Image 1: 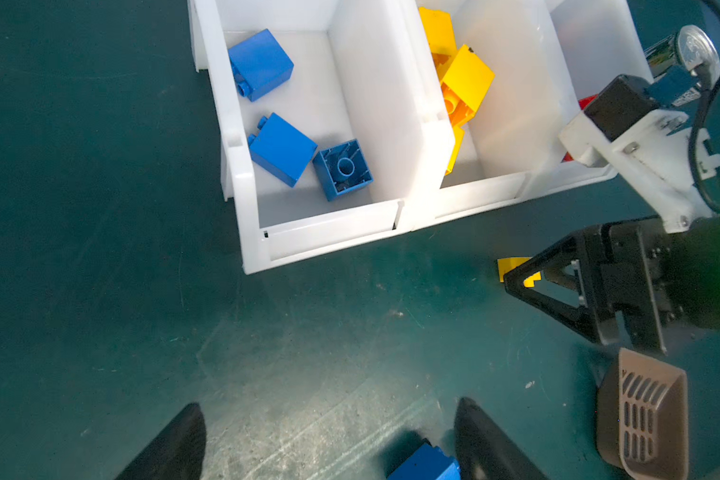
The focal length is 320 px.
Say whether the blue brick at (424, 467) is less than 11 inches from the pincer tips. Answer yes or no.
yes

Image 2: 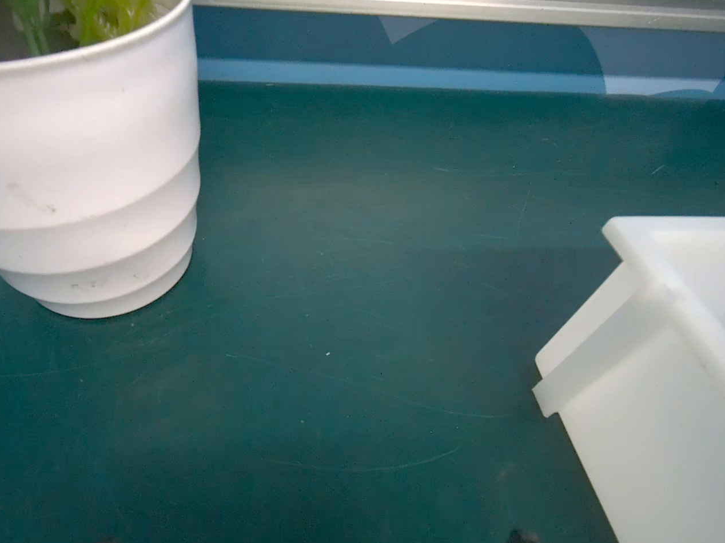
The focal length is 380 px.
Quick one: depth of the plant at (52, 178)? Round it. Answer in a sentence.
The image puts the plant at (52, 178) at a depth of 5 inches.

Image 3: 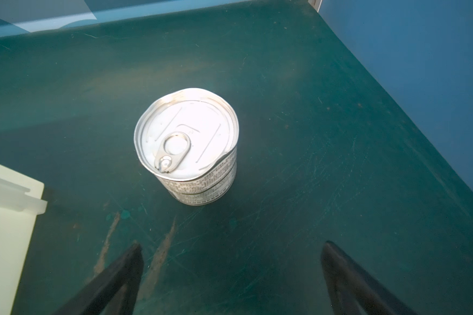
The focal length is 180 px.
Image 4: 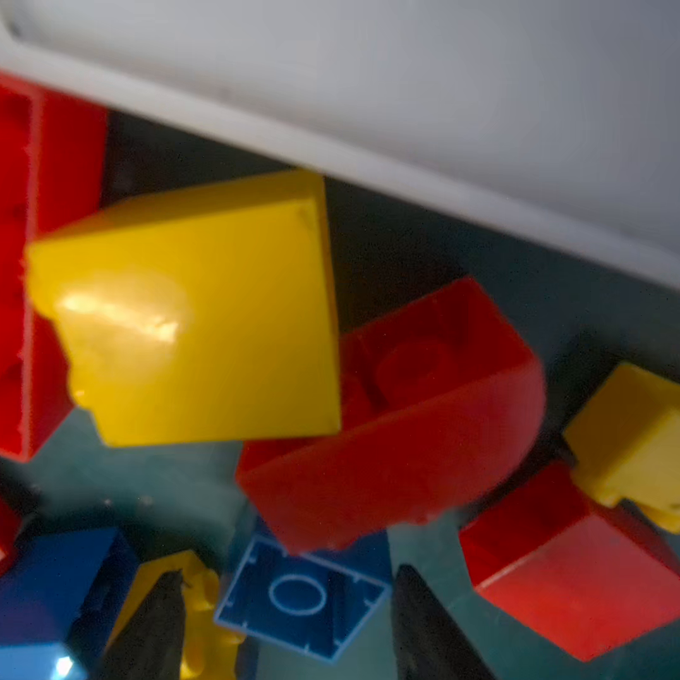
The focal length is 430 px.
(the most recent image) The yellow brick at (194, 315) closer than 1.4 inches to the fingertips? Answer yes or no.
no

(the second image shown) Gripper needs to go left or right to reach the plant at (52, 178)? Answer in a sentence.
Relative to the end effector, the plant at (52, 178) falls on the left.

